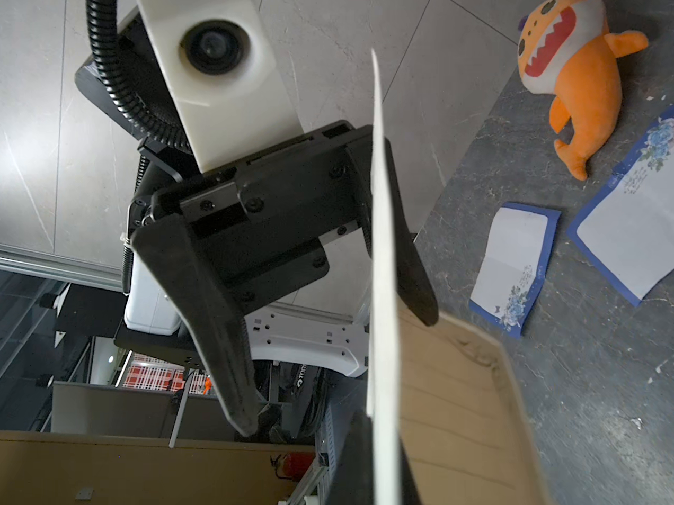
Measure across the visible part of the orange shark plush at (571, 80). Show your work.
Actual span ~ 14.2 cm
Edges: (518, 59), (621, 100)
Span in pixels = sqrt((621 - 518)**2 + (100 - 59)**2) = 111 px
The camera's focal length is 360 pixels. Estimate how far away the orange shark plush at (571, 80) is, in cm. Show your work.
Depth = focal length * actual span / span in pixels = 360 * 14.2 / 111 = 46.1 cm
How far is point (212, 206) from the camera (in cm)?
14.7
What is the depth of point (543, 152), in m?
0.526
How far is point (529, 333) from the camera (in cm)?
47.2
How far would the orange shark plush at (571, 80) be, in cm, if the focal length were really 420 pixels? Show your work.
Depth = focal length * actual span / span in pixels = 420 * 14.2 / 111 = 53.7 cm
